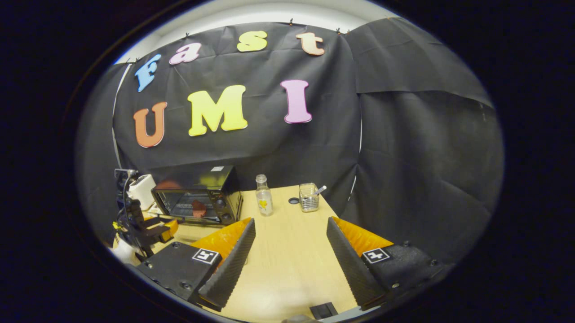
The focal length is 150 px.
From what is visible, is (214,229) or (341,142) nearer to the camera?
(214,229)

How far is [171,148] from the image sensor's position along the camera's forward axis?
2.243 feet

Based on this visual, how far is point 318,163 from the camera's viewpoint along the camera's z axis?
0.892 metres

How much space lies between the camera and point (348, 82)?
74.5 centimetres

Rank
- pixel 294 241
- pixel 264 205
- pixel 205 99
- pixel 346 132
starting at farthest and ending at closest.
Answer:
pixel 346 132
pixel 205 99
pixel 264 205
pixel 294 241

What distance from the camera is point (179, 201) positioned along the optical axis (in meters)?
0.515

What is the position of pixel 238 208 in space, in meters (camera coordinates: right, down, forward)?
(-0.199, 0.197, 0.538)

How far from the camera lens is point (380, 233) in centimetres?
74.6

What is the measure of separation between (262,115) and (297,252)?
738 mm

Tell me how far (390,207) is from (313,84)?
0.964 metres

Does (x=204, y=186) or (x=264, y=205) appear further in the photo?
(x=264, y=205)

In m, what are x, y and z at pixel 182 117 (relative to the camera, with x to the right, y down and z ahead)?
(-0.632, -0.327, 0.649)

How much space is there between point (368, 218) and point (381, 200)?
22.2 centimetres

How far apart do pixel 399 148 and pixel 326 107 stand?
50.7 centimetres

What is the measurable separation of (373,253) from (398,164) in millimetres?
789

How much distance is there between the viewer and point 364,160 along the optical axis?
89.0 cm

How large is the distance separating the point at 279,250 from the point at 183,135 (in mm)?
840

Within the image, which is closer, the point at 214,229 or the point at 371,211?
the point at 214,229

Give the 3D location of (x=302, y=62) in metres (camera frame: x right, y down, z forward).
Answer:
(0.096, -0.718, 0.665)

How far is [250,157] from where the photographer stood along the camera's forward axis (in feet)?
2.639

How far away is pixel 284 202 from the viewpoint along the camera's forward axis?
0.643 meters

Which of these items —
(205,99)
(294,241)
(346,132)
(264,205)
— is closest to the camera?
(294,241)

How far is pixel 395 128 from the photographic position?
59.1 centimetres
